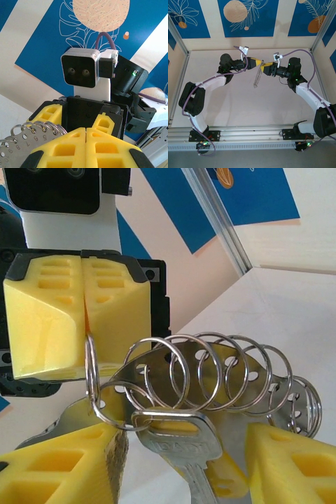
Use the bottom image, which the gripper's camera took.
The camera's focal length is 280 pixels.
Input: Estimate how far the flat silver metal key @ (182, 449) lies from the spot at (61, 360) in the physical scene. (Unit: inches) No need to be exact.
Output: 2 inches
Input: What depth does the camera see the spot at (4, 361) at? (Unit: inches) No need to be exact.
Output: 6 inches
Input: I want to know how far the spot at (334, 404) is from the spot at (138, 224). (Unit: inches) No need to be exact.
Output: 24 inches
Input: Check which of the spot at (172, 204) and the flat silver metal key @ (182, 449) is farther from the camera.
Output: The spot at (172, 204)
